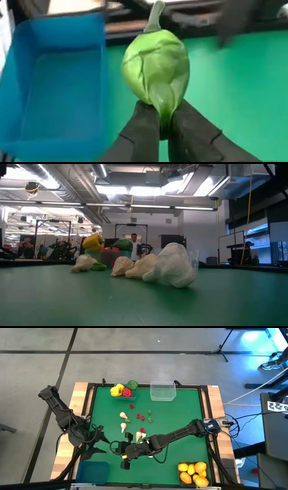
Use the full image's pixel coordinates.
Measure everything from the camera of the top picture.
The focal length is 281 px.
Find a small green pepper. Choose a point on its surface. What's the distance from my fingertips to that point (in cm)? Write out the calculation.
Where the fingertips would meet: pixel (152, 114), depth: about 10.9 cm
Small green pepper: pixel (154, 69), depth: about 9.7 cm
Forward = object depth - fingertip depth = 9.7 - 10.9 = -1.2 cm
Right of the fingertips: about -0.1 cm
Down from the fingertips: about -1.8 cm
Total distance = sqrt(forward^2 + right^2 + down^2) = sqrt((-1.2)^2 + (-0.1)^2 + (-1.8)^2) = 2.2 cm
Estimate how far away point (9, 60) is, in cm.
35.3
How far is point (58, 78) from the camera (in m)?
0.40
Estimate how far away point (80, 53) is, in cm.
42.7
